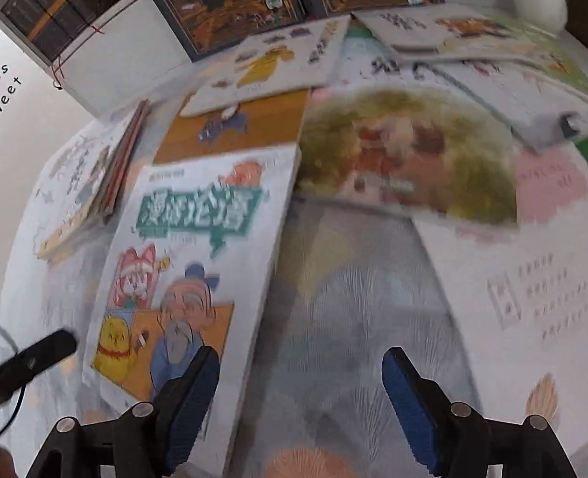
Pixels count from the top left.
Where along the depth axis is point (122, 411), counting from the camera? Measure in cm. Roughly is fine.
17 cm.

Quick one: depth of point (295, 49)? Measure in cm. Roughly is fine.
29 cm.

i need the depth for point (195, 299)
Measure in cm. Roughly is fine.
18 cm.

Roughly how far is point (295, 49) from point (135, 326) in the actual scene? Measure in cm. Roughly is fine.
34 cm.

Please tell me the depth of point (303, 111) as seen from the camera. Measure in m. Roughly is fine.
0.23 m.

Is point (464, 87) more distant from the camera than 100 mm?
Yes.

